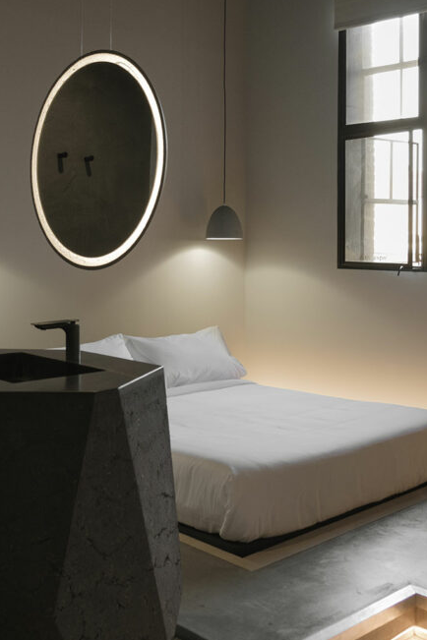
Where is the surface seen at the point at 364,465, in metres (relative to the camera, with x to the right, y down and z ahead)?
(0.65, 0.62, 3.70)

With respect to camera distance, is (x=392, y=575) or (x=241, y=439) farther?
(x=241, y=439)

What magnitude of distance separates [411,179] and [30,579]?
422 cm

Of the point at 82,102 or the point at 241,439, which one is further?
the point at 241,439

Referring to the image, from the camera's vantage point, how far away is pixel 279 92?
6.11 meters

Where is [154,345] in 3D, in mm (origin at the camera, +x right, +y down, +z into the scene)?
(-363, 153, 5075)

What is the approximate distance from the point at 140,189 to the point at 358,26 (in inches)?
119

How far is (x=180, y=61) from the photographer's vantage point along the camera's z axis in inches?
228

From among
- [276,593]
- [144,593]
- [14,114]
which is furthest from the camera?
[14,114]

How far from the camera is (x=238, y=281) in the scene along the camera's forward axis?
643 cm

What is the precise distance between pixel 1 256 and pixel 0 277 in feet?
0.42

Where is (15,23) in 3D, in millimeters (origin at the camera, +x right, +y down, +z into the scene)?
(-1193, -1792, 4768)

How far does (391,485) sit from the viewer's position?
3.86 meters

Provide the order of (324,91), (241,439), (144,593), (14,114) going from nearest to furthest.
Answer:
(144,593), (241,439), (14,114), (324,91)

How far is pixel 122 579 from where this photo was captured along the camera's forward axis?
2.00m

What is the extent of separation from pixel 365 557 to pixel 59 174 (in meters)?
1.86

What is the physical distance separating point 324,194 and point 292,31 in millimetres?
1241

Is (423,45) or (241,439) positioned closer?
(241,439)

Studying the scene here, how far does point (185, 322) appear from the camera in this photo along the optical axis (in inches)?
237

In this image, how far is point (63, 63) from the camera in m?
5.05

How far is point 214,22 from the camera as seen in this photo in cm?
604

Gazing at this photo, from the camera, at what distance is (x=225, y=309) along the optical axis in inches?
249

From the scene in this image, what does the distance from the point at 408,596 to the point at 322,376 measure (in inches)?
125
